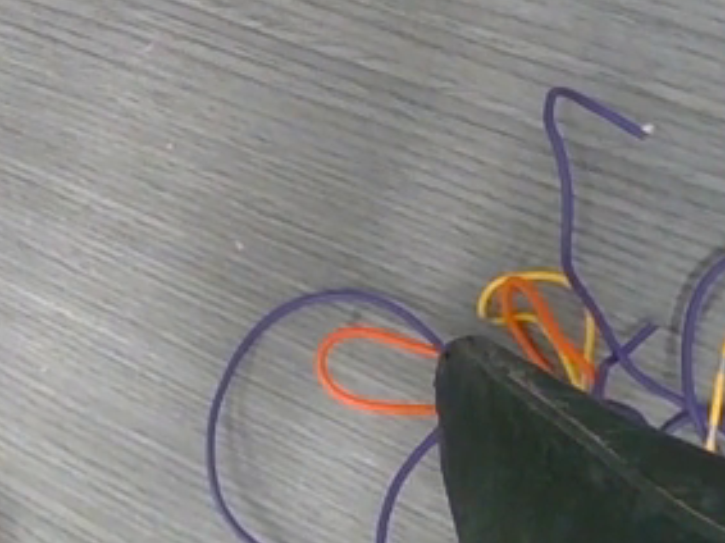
The distance from the camera to pixel [626, 52] is 247 mm.
Pixel [137, 224] is at a depth of 268 mm.
The estimated depth of pixel [108, 388] from the camera is 272 mm.
The segment joining pixel [526, 218] and pixel [626, 52] has a length of 40 mm.
Pixel [254, 349] has a depth from the camera of 264 mm.
